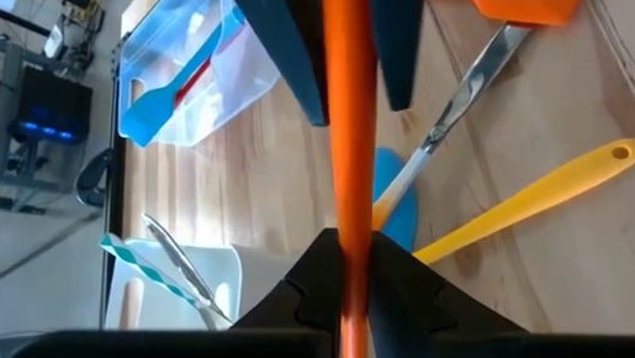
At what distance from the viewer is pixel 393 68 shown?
0.238ft

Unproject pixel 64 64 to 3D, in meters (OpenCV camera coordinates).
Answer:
(-2.260, -1.019, 3.547)

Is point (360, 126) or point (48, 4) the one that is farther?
point (48, 4)

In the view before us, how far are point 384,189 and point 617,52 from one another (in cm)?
15.7

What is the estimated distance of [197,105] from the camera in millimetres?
441

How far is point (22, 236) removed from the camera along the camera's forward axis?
3777 mm

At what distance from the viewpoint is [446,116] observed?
10.52 inches

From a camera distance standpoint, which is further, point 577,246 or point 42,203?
point 42,203

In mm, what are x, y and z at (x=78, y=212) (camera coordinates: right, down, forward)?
(-1826, 259, 3015)

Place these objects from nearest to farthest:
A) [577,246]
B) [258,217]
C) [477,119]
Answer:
[577,246]
[477,119]
[258,217]

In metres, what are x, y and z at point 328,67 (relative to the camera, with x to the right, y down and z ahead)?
(0.002, -0.021, 0.075)

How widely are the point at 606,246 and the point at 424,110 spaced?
0.466 ft

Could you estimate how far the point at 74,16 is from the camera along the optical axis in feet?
12.428

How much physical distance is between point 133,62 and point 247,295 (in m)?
0.476

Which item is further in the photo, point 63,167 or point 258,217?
point 63,167

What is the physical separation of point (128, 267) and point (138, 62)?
1.140ft

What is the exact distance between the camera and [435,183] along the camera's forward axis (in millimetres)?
277

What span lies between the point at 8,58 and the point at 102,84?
0.792 m

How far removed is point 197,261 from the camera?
36.1cm

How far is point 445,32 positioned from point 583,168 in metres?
0.140

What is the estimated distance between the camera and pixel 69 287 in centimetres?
283.5

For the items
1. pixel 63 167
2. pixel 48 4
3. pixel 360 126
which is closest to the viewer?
pixel 360 126

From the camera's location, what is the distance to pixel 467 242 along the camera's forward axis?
24.3 cm
